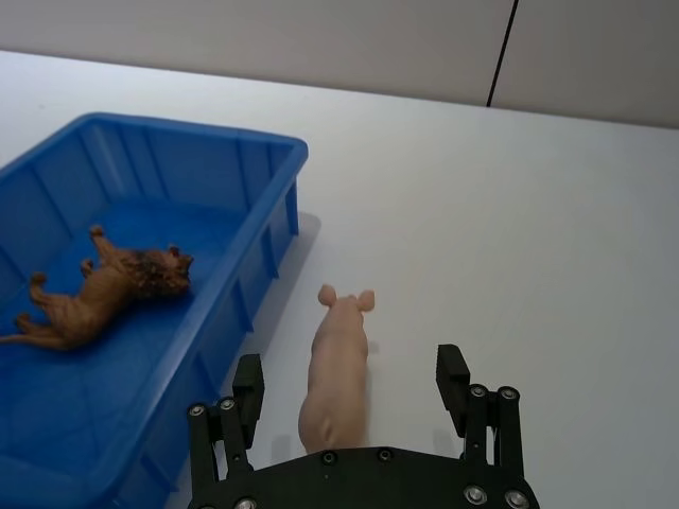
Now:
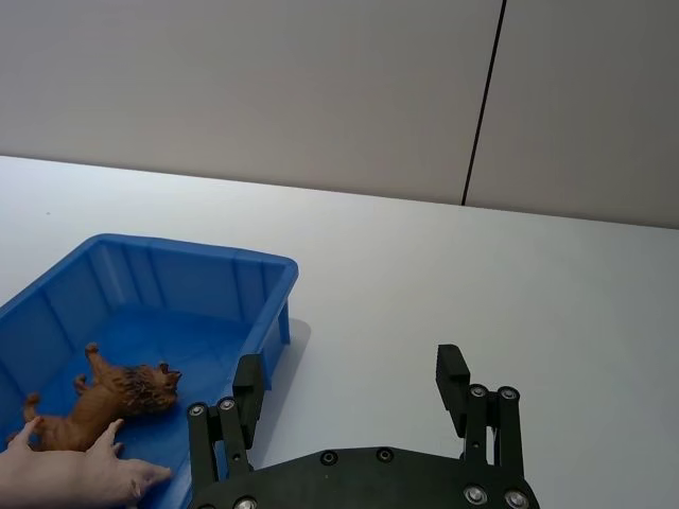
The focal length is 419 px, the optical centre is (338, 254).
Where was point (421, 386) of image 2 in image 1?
[436, 278]
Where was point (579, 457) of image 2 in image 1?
[600, 346]
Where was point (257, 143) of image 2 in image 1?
[262, 34]
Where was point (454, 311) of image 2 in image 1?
[473, 208]
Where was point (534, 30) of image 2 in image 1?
out of view
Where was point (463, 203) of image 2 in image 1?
[488, 104]
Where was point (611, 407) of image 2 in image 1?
[636, 302]
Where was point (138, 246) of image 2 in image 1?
[134, 126]
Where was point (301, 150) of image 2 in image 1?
[311, 42]
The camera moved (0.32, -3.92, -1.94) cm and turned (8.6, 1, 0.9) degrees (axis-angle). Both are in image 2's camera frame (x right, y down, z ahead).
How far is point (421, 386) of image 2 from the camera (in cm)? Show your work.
Match in image 1: (436, 278)
Lens distortion: small
With the camera's turn undone = (436, 278) rotated by (-8.6, -1, -0.9) degrees = (431, 340)
Shift in y = 340 - 386 = -46 px
Pixels from centre = 340 - 254 = 86 px
Depth = (focal length * move down - pixels from centre * move ahead) / shift = (419 * (-3.92) - 86 * (-1.94)) / (-46) = (-1642.48 - (-166.84)) / (-46) = -1475.64 / (-46) = 32.1 cm
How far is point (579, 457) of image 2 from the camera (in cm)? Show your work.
Match in image 1: (600, 346)
Lens distortion: small
With the camera's turn undone = (600, 346) rotated by (-8.6, -1, -0.9) degrees = (603, 409)
Shift in y = 409 - 457 = -48 px
Pixels from centre = 409 - 254 = 155 px
Depth = (focal length * move down - pixels from centre * move ahead) / shift = (419 * (-3.92) - 155 * (-1.94)) / (-48) = (-1642.48 - (-300.7)) / (-48) = -1341.78 / (-48) = 28.0 cm
